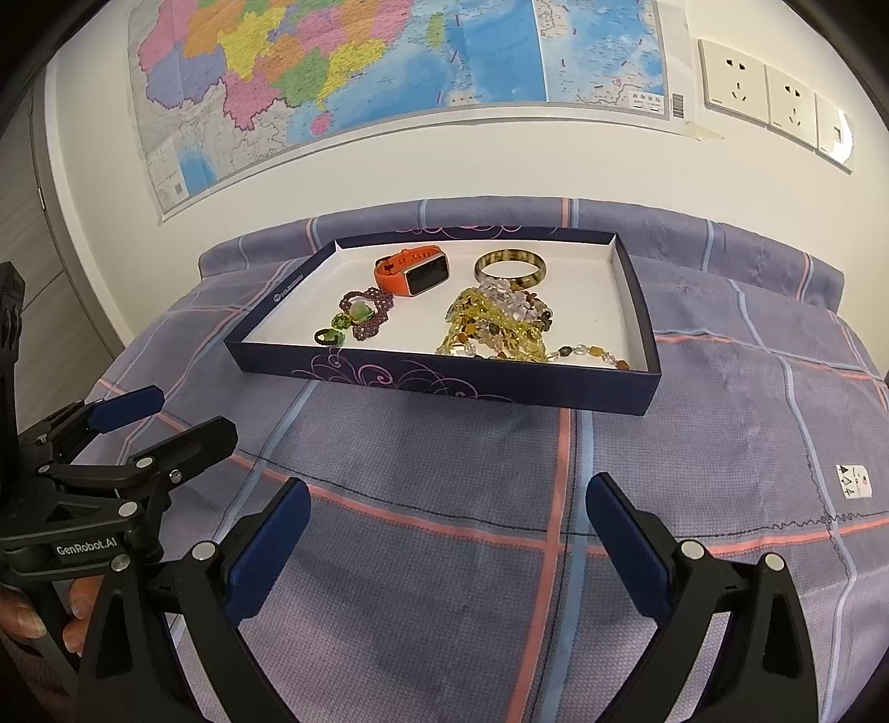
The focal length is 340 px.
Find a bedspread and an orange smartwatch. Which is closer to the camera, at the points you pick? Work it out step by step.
Bedspread: at (449, 583), depth ≈ 12.0 cm
Orange smartwatch: at (411, 272), depth ≈ 26.1 cm
Compare the depths: 12.0 < 26.1
Answer: bedspread
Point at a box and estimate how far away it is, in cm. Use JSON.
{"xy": [590, 290], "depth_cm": 24.8}
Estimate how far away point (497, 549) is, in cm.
12.7
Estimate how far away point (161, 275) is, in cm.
62.5
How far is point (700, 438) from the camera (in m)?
0.14
